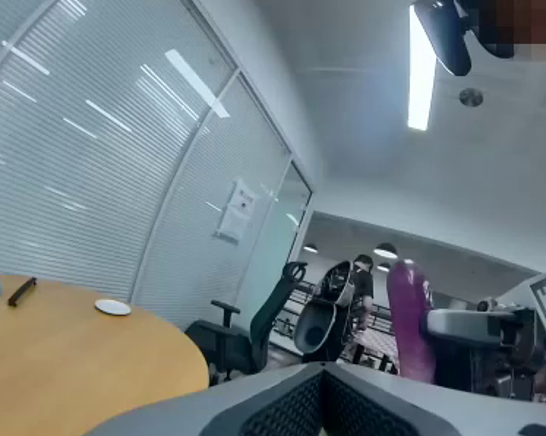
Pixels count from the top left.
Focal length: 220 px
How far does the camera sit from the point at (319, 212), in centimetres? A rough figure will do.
333 cm.
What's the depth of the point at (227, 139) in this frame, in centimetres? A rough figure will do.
170 cm.
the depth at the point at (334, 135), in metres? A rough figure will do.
3.00 m.
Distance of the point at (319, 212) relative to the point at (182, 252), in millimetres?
2255 mm.
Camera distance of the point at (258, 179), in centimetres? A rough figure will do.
212 cm.
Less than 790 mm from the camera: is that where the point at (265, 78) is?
Nope.
